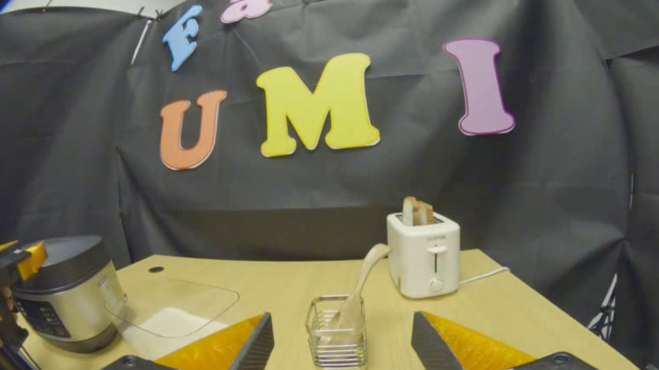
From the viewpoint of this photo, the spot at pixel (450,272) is 19 inches away.
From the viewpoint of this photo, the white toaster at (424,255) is 19 inches away.
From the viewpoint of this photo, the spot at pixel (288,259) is 33 inches away.
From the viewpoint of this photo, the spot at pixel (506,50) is 24 inches away.
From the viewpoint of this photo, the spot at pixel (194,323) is 17 inches away.
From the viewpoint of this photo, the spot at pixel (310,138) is 32 inches away.
